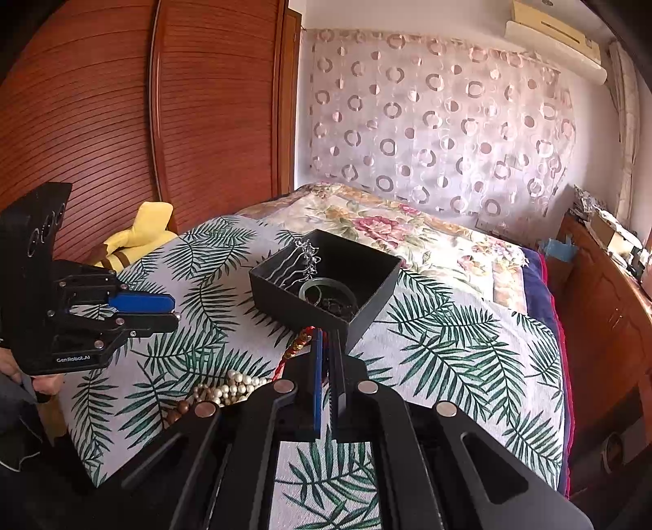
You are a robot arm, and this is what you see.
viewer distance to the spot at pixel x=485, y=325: 28 centimeters
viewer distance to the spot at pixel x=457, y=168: 164 centimeters
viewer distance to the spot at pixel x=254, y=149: 115 centimeters
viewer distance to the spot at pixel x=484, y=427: 17 centimeters
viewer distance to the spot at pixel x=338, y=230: 109 centimeters
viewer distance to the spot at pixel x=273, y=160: 130 centimeters
